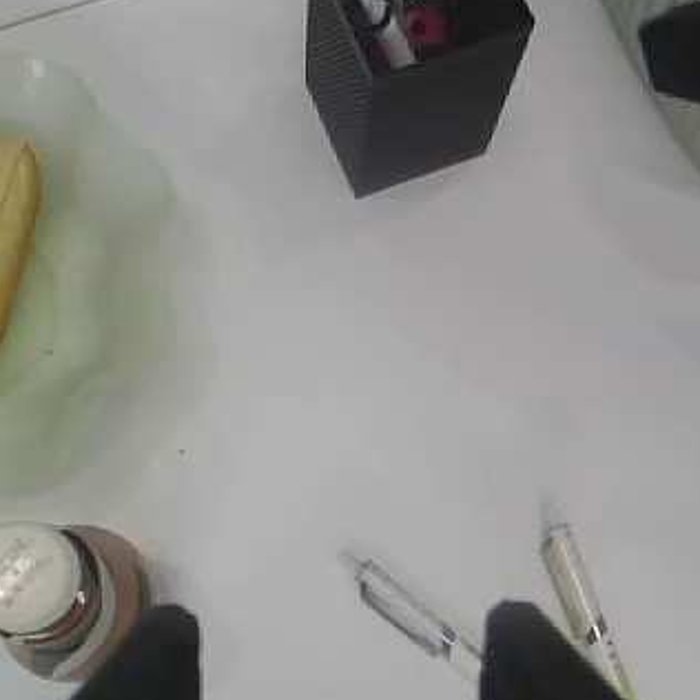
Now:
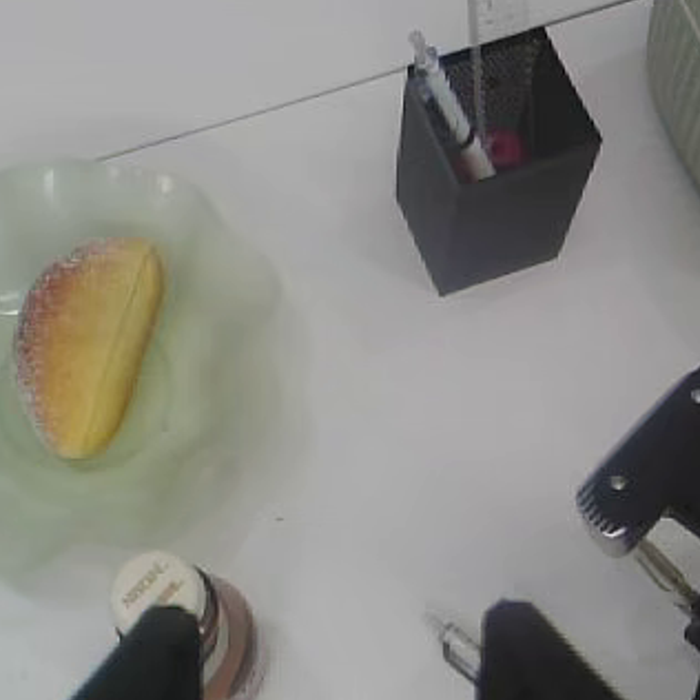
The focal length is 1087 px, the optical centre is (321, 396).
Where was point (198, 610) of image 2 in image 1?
[71, 586]
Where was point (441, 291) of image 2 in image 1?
[358, 192]
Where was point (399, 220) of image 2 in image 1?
[310, 111]
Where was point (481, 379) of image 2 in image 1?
[401, 292]
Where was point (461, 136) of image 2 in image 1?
[376, 15]
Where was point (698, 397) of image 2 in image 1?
moved
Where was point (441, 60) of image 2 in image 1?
out of view
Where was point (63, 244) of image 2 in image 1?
out of view
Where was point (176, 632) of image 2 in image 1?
on the gripper
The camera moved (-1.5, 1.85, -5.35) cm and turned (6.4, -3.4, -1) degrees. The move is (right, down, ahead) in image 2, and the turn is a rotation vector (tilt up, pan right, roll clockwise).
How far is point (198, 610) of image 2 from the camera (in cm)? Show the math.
In image 1: (71, 586)
Lens distortion: small
Without the rotation = (71, 586) rotated by (-6.4, 3.4, 1) degrees = (128, 707)
Parallax in y = 707 - 610 = 97 px
Pixels from centre = 707 - 396 = 311 px
Depth = (focal length * move down - pixels from centre * move ahead) / parallax = (1087 * 1.85 - 311 * (-5.35)) / 97 = (2010.95 - (-1663.85)) / 97 = 3674.8 / 97 = 37.9 cm
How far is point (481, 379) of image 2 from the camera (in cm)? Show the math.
In image 1: (401, 292)
Lens distortion: small
Without the rotation = (401, 292) rotated by (-6.4, 3.4, 1) degrees = (467, 415)
Parallax in y = 415 - 379 = 36 px
Pixels from centre = 415 - 396 = 19 px
Depth = (focal length * move down - pixels from centre * move ahead) / parallax = (1087 * 1.85 - 19 * (-5.35)) / 36 = (2010.95 - (-101.65)) / 36 = 2112.6 / 36 = 58.7 cm
